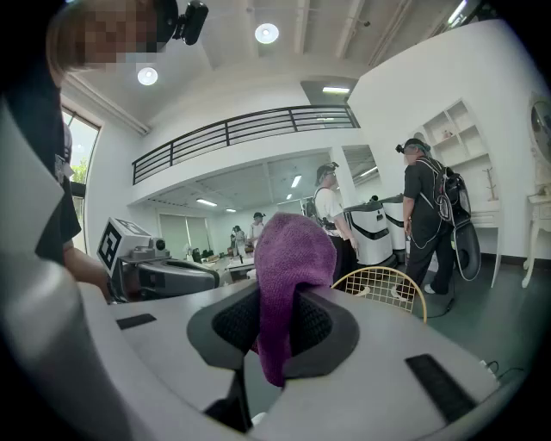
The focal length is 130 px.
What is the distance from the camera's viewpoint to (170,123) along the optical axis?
2695mm

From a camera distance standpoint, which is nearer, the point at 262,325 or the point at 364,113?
the point at 262,325

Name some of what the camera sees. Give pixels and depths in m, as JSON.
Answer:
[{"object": "purple cloth", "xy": [290, 257], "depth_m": 0.087}]

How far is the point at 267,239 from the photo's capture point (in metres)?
0.099

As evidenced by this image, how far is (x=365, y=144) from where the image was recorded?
2.436m

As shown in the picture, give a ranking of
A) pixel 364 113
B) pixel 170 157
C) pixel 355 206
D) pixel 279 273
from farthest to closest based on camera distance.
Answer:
pixel 170 157, pixel 364 113, pixel 355 206, pixel 279 273

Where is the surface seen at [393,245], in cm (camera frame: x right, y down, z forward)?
(181.6, 45.3, 163.3)

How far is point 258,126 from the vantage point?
268.1cm

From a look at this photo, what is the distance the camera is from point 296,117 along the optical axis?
2657 millimetres

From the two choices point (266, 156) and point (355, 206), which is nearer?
point (355, 206)

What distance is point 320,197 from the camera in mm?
1553

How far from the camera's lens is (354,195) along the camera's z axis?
237.4 centimetres

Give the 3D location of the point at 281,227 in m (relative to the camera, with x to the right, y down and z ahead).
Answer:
(0.003, 0.008, 0.101)

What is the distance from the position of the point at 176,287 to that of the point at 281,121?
11.301 feet

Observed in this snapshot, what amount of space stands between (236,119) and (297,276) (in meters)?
3.666

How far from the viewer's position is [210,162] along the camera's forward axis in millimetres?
2483

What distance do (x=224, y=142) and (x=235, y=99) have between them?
1.384 meters

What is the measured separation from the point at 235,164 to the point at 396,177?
10.395 ft
